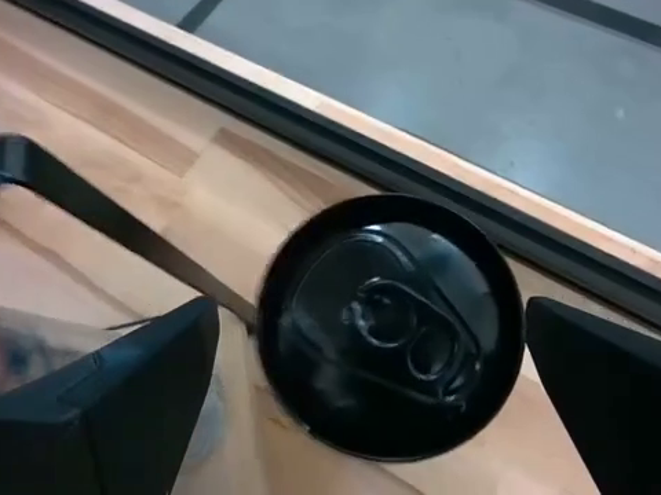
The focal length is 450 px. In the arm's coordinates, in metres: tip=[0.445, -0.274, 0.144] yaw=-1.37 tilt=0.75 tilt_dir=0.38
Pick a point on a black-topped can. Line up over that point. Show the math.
Black-topped can: at (387, 326)
Where the gripper would land: (383, 319)
Gap right in the image: about 0.002 m
Gap up in the image: about -0.005 m
Image right, in the arm's axes = (cos(yaw), sin(yaw)) = (cos(-1.37), sin(-1.37)) = (0.199, -0.980)
Image up, in the arm's axes = (-sin(yaw), cos(yaw)) = (0.980, 0.199)
Move = gap right * image right + gap up * image up = 0.002 * (0.199, -0.980) + (-0.005) * (0.980, 0.199) = (-0.005, -0.003) m
Target = tip + move = (0.445, -0.274) + (-0.005, -0.003) = (0.440, -0.277) m
Distance to move = sqrt((-0.005)^2 + (-0.003)^2) = 0.006 m
Lined up before the move (within 0.02 m)? 0.006 < 0.02, so yes
